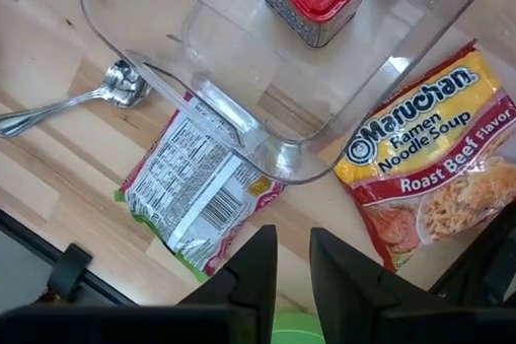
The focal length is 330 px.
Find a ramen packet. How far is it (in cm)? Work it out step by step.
Position in the image: (449, 157)
Endpoints: (396, 94), (483, 222)
Size in pixels = √((483 − 396)² + (222 − 94)²) = 155 px
True size ≈ 11.1 cm
Depth = focal length × true size / size in pixels = 330 × 11.1 / 155 = 23.6 cm
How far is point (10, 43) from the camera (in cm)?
29.6
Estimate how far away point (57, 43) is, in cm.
29.0
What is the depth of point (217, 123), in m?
0.254
